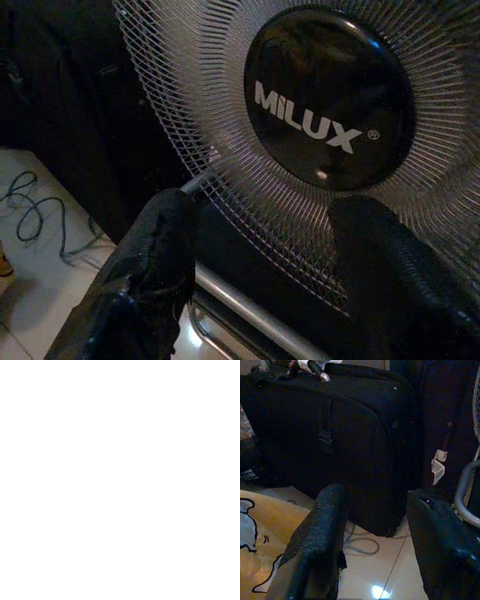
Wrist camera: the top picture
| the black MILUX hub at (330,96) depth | 14 centimeters |
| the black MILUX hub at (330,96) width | 9 centimeters |
